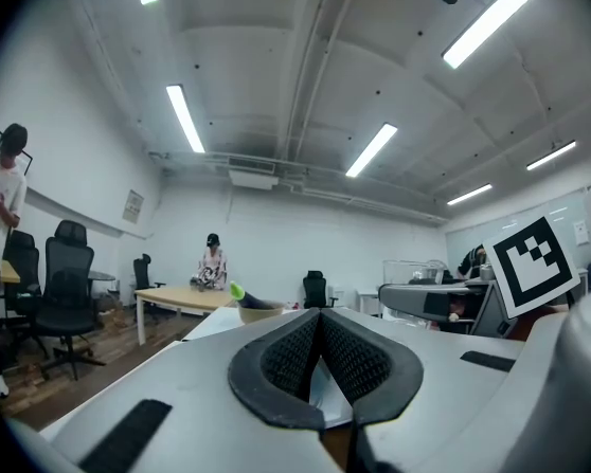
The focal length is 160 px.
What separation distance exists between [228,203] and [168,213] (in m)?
1.50

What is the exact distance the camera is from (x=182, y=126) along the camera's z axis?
72.60 inches

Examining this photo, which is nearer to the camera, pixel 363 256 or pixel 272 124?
pixel 272 124

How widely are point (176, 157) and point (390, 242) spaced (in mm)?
5842

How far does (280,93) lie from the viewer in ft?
6.53

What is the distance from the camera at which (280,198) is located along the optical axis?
12.744ft

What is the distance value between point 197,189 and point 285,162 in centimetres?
235.3

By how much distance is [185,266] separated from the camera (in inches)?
127.54

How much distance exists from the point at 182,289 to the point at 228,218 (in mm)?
1869

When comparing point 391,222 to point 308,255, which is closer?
point 308,255

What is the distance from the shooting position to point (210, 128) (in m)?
2.65

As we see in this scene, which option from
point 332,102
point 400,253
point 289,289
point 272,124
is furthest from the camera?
point 400,253

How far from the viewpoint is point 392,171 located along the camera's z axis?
3.78 m

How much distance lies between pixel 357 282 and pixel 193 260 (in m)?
3.89

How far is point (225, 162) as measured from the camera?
318.6 centimetres

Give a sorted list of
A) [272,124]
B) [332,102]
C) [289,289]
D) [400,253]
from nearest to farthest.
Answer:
[332,102] → [272,124] → [289,289] → [400,253]

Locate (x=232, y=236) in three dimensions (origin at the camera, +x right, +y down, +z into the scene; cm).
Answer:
(-141.9, 0.5, 353.2)

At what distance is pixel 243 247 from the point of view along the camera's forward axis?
352.7 centimetres

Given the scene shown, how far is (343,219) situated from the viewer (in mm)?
4043

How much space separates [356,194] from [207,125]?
395.0cm

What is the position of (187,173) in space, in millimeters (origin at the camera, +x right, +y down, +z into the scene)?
(-2795, -1593, 3616)

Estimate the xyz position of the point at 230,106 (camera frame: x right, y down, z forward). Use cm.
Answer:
(-117.4, -220.1, 221.0)
